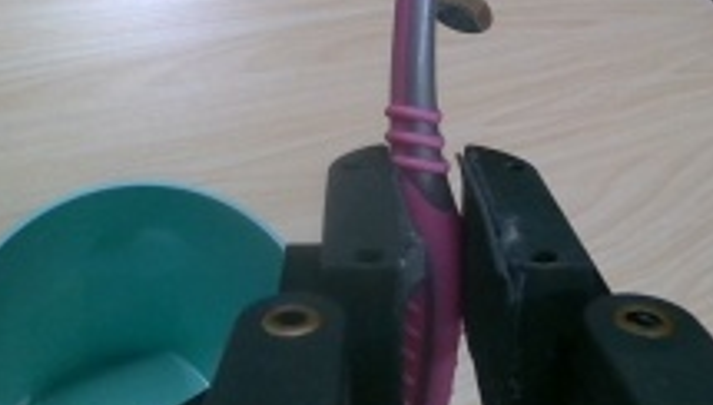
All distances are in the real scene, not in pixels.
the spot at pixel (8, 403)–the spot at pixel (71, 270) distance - 1.9 in
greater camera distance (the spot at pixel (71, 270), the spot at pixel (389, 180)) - the spot at pixel (71, 270)
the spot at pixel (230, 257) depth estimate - 8.5 in
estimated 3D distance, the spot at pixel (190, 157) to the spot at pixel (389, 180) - 9.8 in
